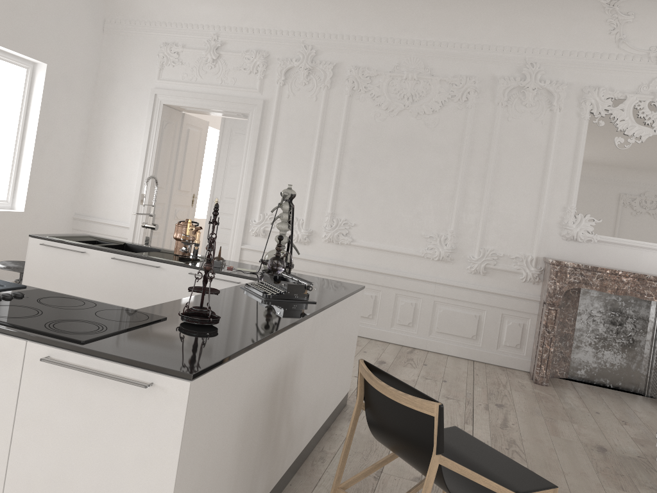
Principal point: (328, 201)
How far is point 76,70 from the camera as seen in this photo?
7.21 meters

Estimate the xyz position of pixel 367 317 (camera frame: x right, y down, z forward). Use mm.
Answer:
(453, 1334, 6505)

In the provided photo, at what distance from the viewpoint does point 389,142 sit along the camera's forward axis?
6549mm

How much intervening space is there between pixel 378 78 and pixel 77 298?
4922 millimetres

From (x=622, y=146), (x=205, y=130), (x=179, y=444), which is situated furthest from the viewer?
(x=205, y=130)

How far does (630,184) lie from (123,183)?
6.01 meters

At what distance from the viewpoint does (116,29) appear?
24.7 ft

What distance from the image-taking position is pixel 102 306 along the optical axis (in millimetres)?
2284

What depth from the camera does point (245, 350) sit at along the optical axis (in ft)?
6.64

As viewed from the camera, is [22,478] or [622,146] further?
[622,146]

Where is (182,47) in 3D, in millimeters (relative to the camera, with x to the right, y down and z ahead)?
(-1863, -1956, 7240)

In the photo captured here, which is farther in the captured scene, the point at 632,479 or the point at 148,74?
the point at 148,74

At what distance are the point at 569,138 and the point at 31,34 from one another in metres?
6.08

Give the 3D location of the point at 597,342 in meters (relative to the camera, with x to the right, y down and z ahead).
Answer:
(2.85, 1.50, 6.00)

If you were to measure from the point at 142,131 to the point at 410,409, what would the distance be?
6.05 m

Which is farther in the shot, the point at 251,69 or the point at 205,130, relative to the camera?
the point at 205,130

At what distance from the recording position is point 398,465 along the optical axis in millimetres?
3305

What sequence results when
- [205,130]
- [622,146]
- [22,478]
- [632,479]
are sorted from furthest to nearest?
[205,130]
[622,146]
[632,479]
[22,478]

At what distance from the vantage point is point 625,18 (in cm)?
573

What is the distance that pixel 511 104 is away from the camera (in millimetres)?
6230

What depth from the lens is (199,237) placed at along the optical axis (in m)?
4.21

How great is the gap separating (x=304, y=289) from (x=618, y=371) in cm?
442

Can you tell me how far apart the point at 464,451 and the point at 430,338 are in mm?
3738
